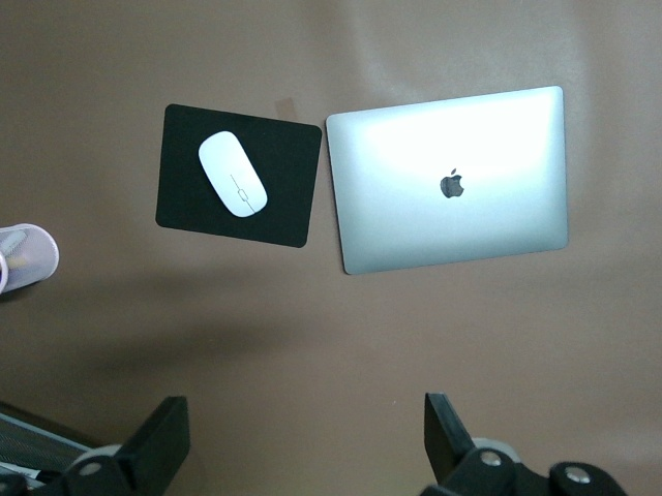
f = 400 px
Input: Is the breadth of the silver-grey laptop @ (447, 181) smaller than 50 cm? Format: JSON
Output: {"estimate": true}
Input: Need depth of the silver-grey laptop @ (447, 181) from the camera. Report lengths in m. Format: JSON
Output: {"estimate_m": 0.524}
